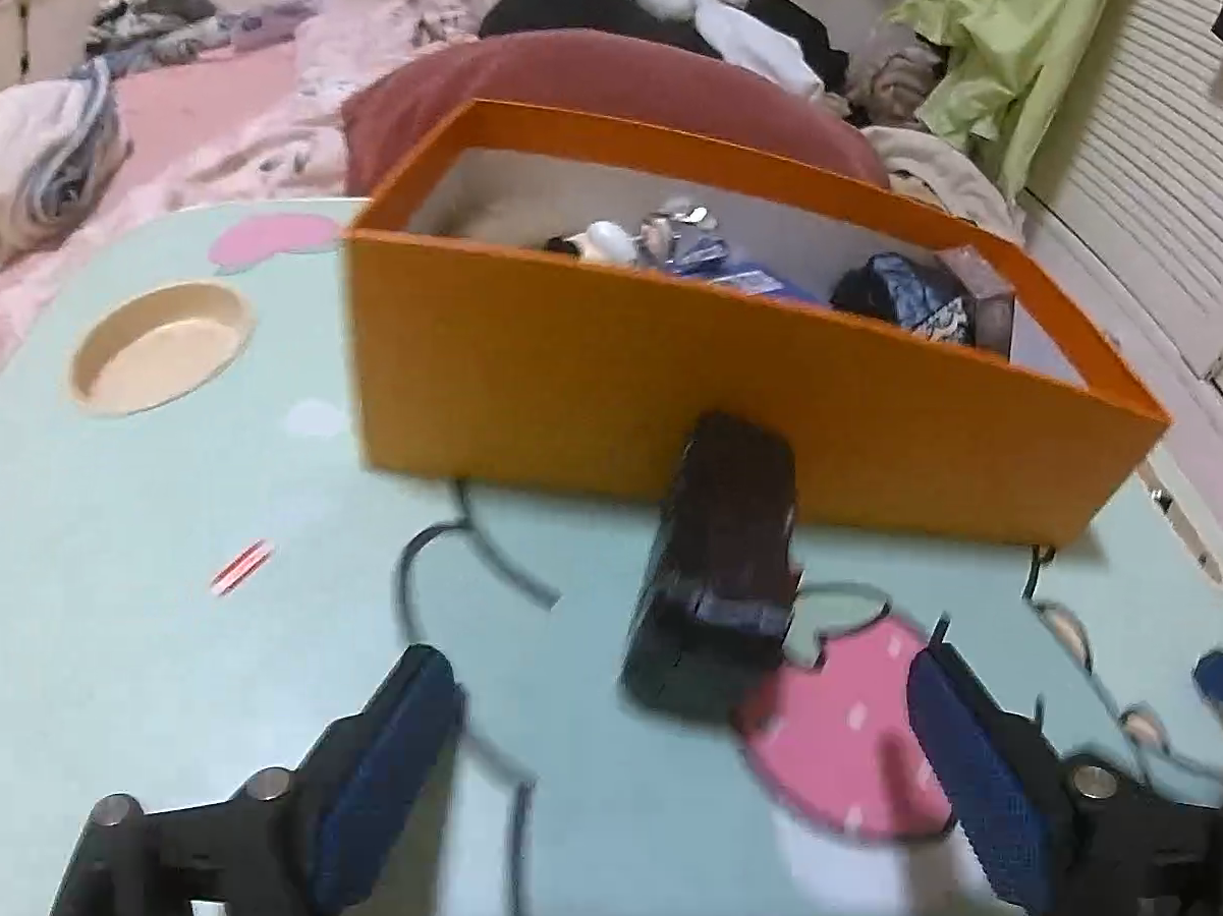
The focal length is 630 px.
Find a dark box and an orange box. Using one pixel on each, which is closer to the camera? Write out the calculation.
Dark box: pixel (718, 573), depth: about 11.4 cm
Orange box: pixel (682, 369), depth: about 14.2 cm
Depths: 11.4 < 14.2
Answer: dark box
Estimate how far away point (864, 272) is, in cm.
23.6
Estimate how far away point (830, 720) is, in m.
0.145
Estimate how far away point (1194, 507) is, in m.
0.279
